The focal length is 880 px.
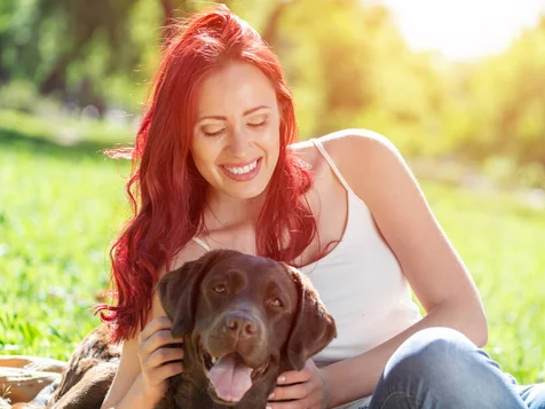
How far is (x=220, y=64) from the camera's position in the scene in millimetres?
3883

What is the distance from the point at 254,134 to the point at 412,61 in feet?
143

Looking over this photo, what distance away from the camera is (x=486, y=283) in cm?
1124

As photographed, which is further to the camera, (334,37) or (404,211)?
(334,37)

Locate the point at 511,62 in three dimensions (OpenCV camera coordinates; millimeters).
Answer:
(10598, -6305, 38869)

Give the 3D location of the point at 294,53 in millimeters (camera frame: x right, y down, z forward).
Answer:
(1218, -8238, 48064)

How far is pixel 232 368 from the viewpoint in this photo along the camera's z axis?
127 inches

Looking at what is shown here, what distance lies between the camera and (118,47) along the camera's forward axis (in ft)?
103

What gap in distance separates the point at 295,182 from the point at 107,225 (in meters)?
8.12

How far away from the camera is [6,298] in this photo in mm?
6856

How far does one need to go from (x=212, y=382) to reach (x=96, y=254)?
6.81 meters

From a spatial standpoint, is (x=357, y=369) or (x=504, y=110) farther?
(x=504, y=110)

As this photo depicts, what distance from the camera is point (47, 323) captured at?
6.31 metres

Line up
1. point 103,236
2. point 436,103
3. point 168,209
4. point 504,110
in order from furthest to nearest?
point 436,103 → point 504,110 → point 103,236 → point 168,209

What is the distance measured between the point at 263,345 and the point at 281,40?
50838 mm

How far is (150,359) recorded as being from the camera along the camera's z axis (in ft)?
11.2

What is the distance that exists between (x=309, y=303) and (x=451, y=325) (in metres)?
0.81

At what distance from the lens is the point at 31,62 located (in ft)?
114

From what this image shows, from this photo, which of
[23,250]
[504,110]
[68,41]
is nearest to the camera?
[23,250]

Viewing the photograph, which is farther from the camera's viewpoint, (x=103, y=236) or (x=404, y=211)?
(x=103, y=236)

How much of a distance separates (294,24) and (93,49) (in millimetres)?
7274

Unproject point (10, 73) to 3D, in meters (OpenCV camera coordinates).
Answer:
(-11.73, -5.86, 39.94)

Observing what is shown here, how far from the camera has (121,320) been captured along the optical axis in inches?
152
